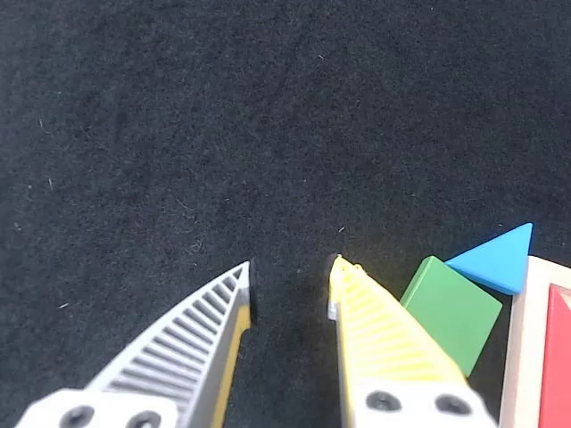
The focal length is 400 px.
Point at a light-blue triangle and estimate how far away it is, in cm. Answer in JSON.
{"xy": [496, 265], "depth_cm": 17.5}
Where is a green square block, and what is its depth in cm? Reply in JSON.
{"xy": [457, 312], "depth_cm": 16.2}
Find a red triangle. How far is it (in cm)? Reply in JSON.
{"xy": [556, 385], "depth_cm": 15.9}
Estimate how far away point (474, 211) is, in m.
0.189
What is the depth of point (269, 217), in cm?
17.6
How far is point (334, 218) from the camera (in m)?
0.179
